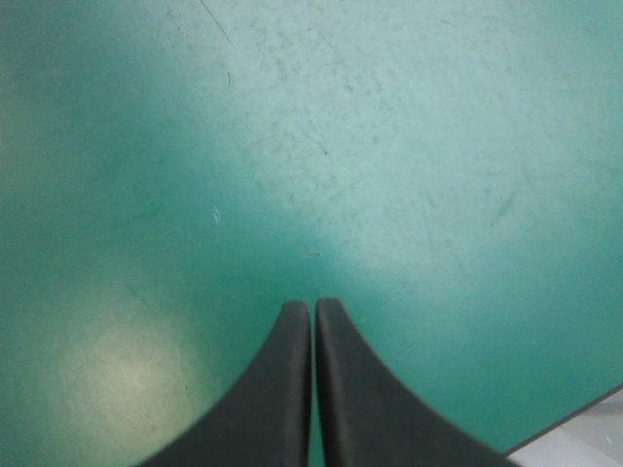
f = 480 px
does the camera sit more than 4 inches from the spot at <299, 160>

yes

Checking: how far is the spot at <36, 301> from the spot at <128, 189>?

2.8 inches

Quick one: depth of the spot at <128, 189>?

9.5 inches

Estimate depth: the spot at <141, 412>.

9.3 inches

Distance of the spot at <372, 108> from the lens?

9.6 inches

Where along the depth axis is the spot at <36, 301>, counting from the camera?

9.4 inches

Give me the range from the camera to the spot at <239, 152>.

9.6 inches

